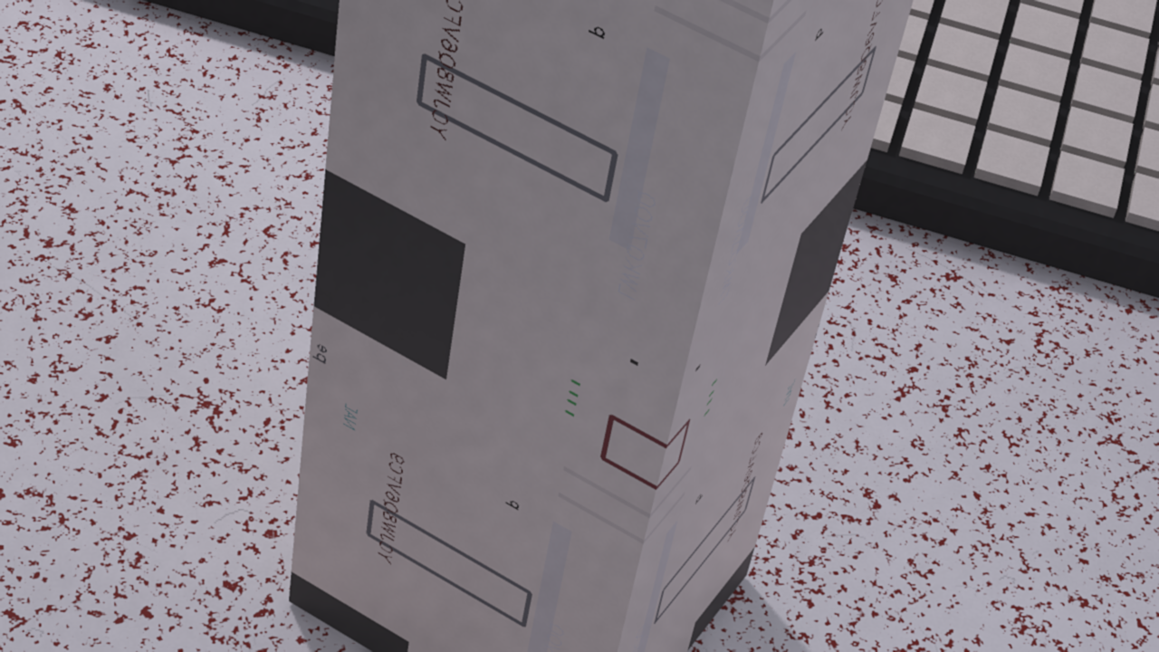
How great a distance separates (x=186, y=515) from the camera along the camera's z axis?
503 mm

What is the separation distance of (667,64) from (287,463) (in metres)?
0.191

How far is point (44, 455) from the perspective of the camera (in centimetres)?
50.9

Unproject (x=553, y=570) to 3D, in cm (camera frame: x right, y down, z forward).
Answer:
(-0.5, 4.4, 43.7)

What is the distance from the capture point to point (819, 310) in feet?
1.491

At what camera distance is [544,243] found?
391 mm

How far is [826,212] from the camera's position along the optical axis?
42.3cm

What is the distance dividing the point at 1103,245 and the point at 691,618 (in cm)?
16.5

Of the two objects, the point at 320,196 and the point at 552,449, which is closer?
the point at 552,449

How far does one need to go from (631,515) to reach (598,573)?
19 millimetres

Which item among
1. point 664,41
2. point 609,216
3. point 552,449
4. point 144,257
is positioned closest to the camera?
point 664,41

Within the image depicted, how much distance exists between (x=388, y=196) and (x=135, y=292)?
15.9 centimetres

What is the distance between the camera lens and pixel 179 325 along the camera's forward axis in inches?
21.33

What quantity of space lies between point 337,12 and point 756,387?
8.33 inches

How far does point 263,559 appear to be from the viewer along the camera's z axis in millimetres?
498

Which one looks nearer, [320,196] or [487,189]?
[487,189]

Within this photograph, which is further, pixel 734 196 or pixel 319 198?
pixel 319 198

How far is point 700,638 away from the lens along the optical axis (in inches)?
19.64

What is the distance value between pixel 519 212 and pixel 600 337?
2.5cm

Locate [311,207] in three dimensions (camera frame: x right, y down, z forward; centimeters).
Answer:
(-6.4, -2.8, 57.5)

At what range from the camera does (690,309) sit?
38.1 cm

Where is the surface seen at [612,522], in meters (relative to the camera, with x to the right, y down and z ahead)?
(0.006, 0.034, 0.421)

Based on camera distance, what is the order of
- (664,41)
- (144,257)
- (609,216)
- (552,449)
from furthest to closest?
(144,257)
(552,449)
(609,216)
(664,41)
